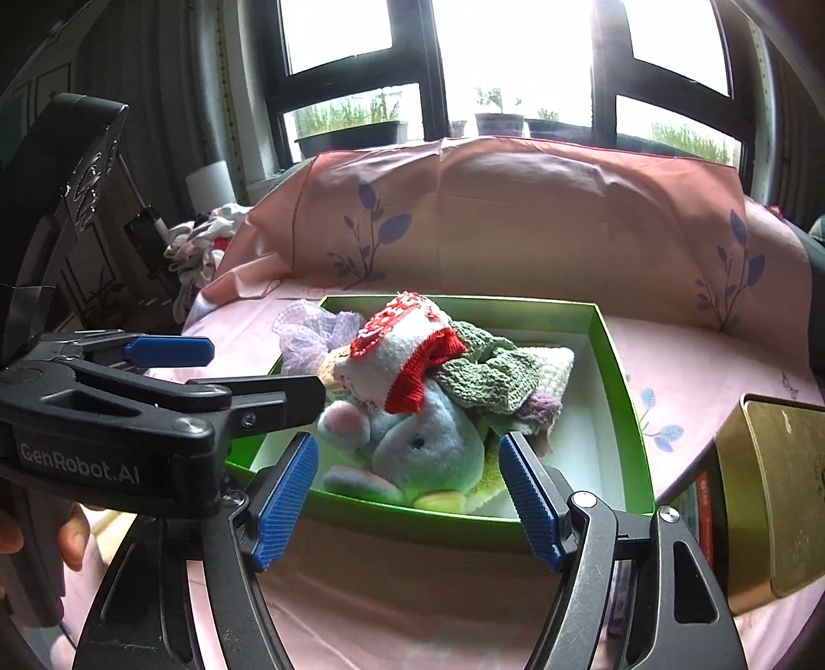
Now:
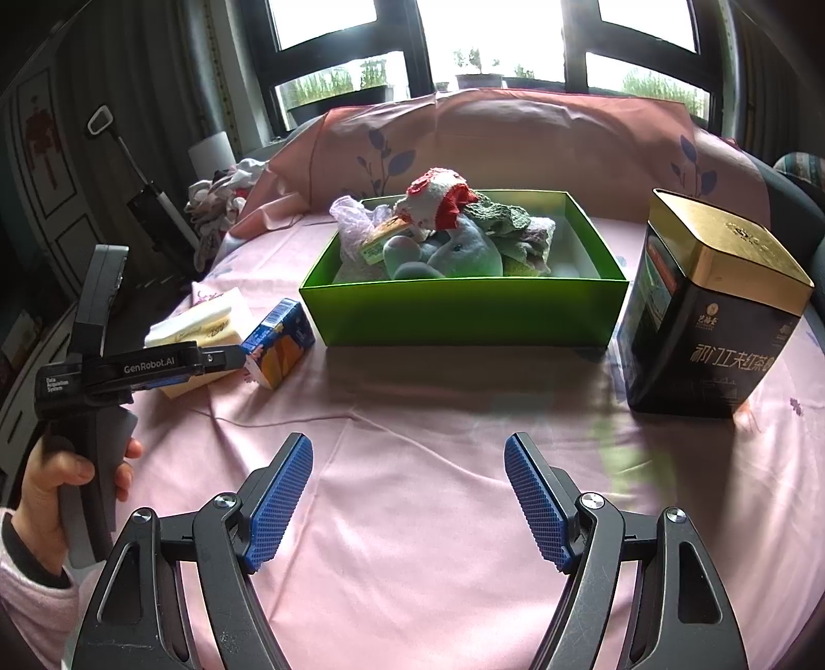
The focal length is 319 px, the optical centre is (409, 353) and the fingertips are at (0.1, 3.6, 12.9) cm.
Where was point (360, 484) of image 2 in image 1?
out of view
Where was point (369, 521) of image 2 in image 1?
out of view
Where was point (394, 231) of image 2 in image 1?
[337, 392]
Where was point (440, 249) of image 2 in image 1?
[397, 427]
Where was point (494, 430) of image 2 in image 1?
[430, 663]
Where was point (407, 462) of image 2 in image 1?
out of view
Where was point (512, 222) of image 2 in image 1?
[508, 400]
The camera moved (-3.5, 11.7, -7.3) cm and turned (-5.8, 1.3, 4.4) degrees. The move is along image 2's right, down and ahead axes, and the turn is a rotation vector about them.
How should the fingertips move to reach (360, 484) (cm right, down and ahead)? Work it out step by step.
Same point in image 1: out of view, so can't triangulate
Depth by eye ≈ 20.0 cm
Right of the camera ≈ -3.4 cm
Down from the camera ≈ 8.8 cm
From the fingertips = (right, down, depth) - fingertips = (-3.4, 8.8, 20.0) - (0.1, 3.6, 12.9) = (-3.5, 5.2, 7.1) cm
Would closing now pinch that exact spot? no
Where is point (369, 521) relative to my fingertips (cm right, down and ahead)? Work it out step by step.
Same point in image 1: out of view, so can't triangulate
Depth by eye ≈ 18.0 cm
Right of the camera ≈ -2.5 cm
Down from the camera ≈ 10.6 cm
From the fingertips = (right, down, depth) - fingertips = (-2.5, 10.6, 18.0) - (0.1, 3.6, 12.9) = (-2.6, 7.0, 5.1) cm
Would closing now pinch that exact spot? no
